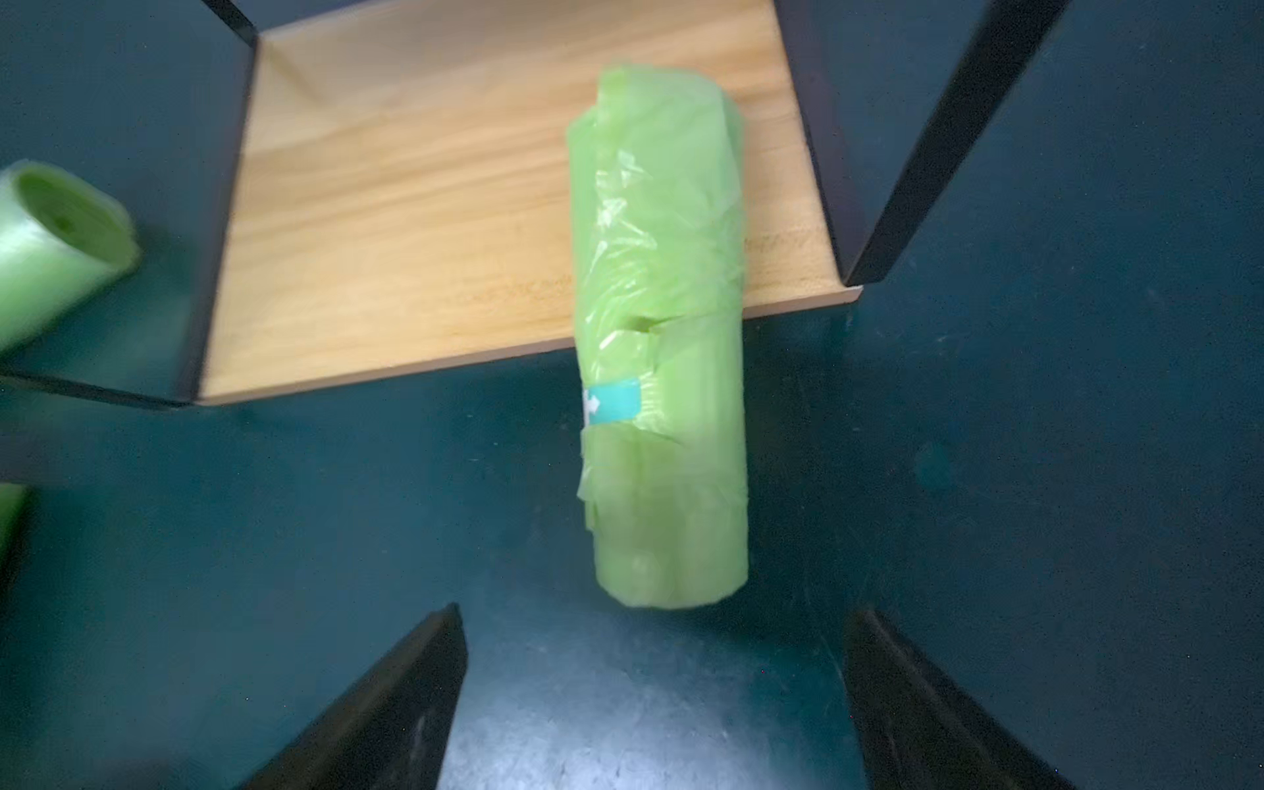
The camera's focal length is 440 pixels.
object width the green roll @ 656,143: 1.9 inches
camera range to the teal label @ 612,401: 4.7 inches
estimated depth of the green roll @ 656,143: 5.1 inches
